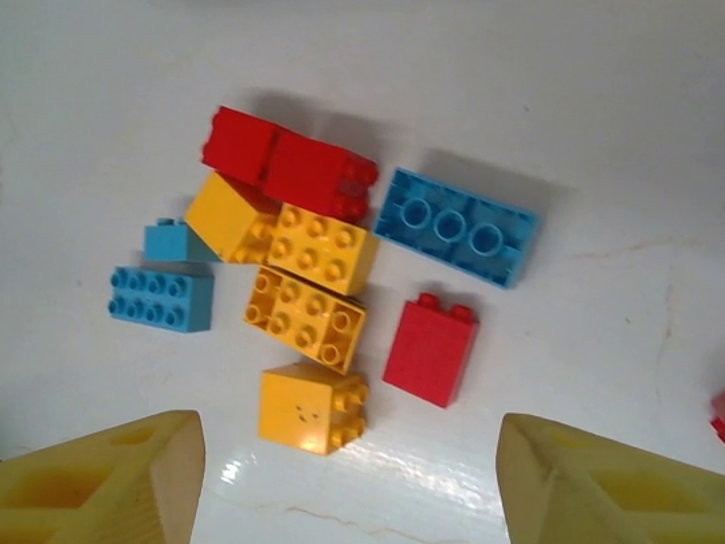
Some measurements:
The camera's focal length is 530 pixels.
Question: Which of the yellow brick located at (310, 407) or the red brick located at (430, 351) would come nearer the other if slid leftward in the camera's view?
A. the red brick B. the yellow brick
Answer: A

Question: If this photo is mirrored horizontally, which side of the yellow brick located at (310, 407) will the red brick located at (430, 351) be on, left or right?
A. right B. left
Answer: B

